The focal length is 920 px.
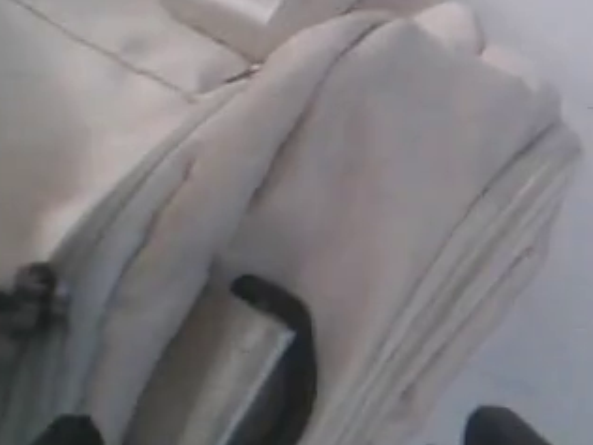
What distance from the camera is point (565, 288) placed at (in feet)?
1.41

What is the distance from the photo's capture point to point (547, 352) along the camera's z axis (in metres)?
0.42

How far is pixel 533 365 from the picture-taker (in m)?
0.42

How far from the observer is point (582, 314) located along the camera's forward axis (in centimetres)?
42.7

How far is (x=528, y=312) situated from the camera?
0.42 m

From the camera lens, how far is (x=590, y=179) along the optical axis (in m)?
0.45

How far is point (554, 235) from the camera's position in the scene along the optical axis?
0.44 metres
